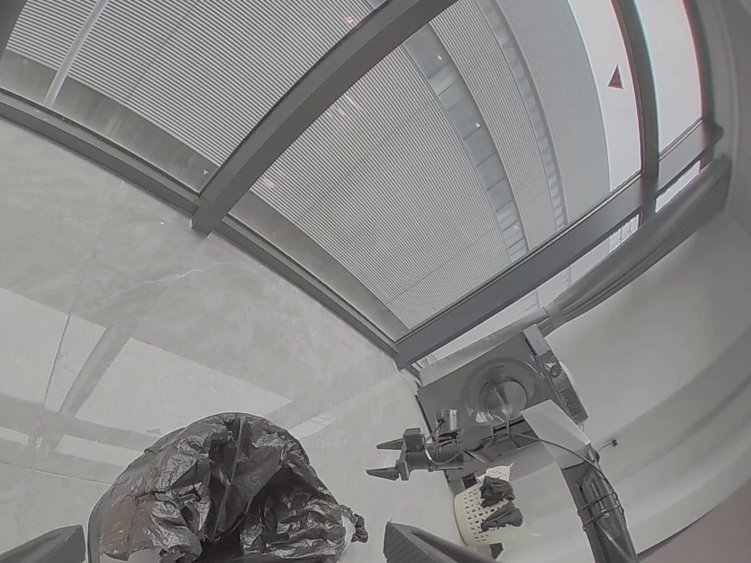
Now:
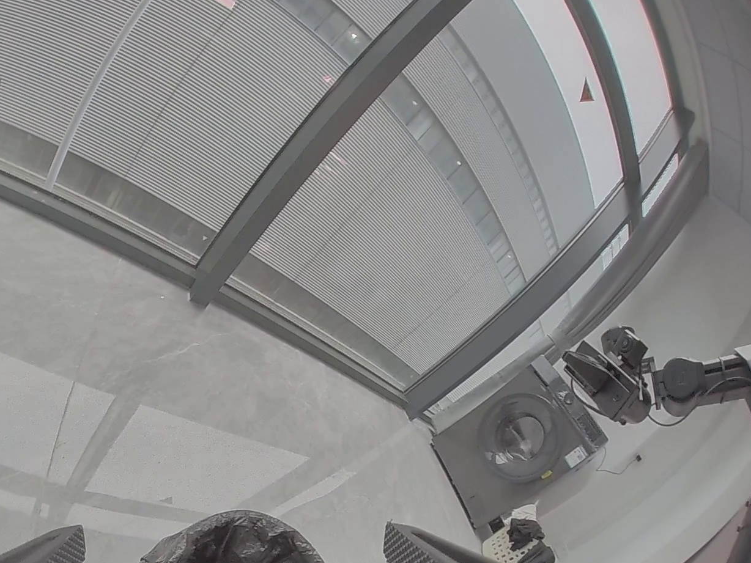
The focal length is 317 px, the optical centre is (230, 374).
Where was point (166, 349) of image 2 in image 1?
[166, 272]
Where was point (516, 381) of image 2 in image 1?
[506, 345]
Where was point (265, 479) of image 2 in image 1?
[256, 405]
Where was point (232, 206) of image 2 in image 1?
[242, 135]
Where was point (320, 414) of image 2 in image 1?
[313, 351]
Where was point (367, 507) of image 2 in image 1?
[351, 443]
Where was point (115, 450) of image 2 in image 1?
[115, 364]
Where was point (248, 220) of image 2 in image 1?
[258, 150]
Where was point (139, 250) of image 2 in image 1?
[143, 174]
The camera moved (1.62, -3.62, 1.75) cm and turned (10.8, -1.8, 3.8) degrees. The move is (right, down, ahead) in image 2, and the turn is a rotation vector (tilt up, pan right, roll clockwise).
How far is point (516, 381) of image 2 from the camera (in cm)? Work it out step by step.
Same point in image 1: (506, 345)
Lens distortion: too large to triangulate
Estimated depth ~ 130.3 cm
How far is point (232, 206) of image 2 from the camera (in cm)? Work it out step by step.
Same point in image 1: (242, 135)
Lens distortion: too large to triangulate
Estimated depth ~ 100.1 cm
